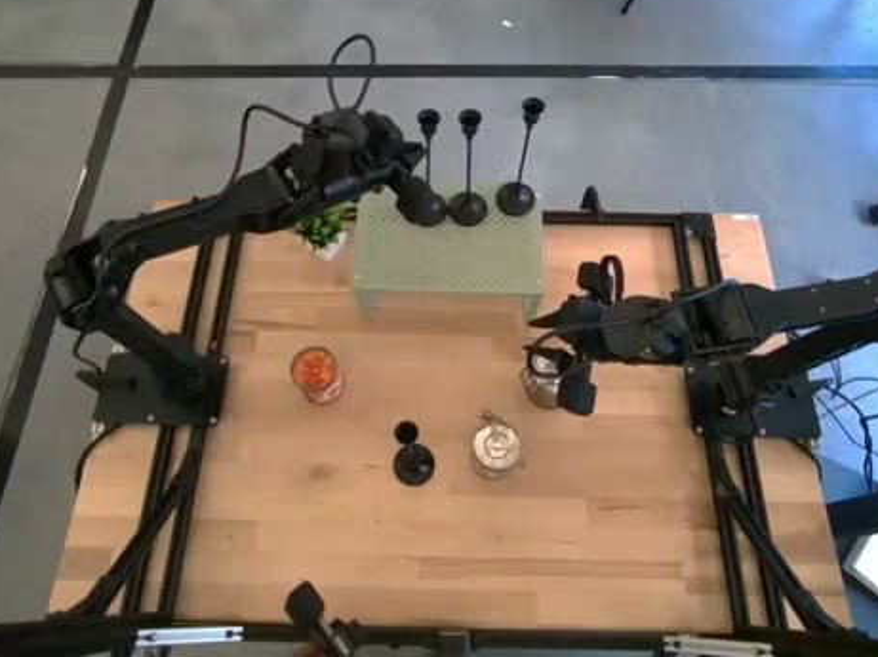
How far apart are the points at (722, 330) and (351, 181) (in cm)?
48.1
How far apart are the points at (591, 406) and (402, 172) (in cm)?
39.6
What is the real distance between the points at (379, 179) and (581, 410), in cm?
40.3
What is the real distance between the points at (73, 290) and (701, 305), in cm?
69.6
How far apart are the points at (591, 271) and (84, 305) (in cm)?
58.9
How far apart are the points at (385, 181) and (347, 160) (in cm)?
10.7
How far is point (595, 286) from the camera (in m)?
0.750
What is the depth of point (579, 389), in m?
0.717
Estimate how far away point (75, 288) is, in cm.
67.9
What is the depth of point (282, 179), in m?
0.749
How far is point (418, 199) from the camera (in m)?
0.809
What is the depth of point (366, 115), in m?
0.787
